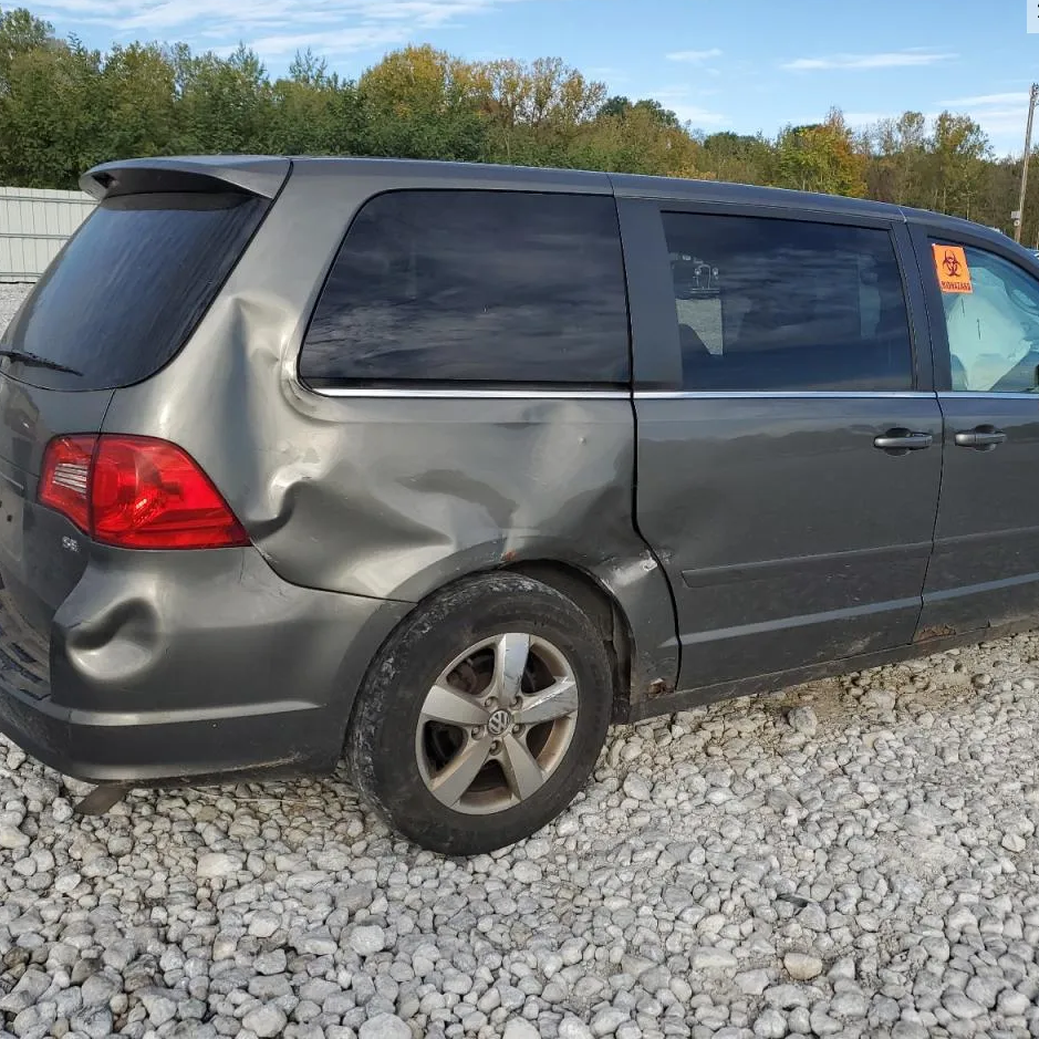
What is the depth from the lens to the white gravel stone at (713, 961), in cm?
280.7
